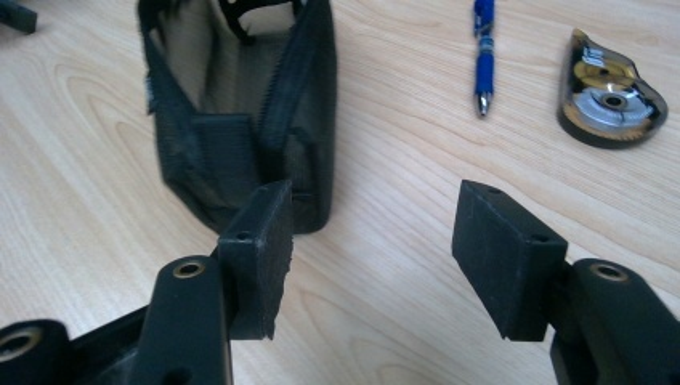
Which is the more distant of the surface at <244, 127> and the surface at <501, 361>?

the surface at <501, 361>

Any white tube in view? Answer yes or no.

no

